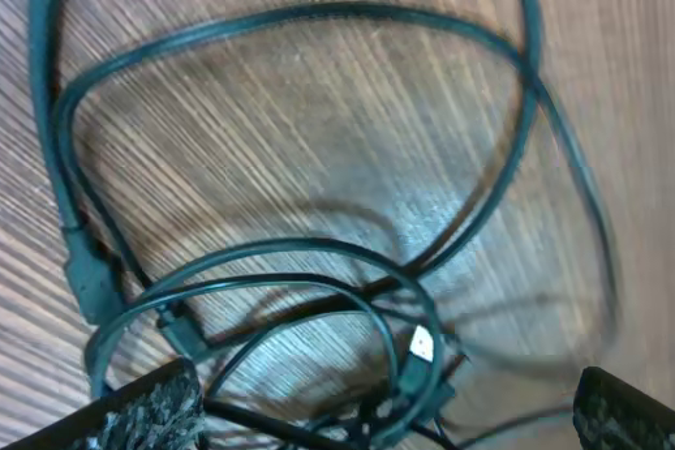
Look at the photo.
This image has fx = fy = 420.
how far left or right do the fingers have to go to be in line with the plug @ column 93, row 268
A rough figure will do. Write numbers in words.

Nine centimetres to the left.

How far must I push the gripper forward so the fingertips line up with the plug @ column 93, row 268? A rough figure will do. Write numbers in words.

Three centimetres.

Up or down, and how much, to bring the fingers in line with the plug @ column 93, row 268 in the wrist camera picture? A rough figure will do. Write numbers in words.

One centimetre up.

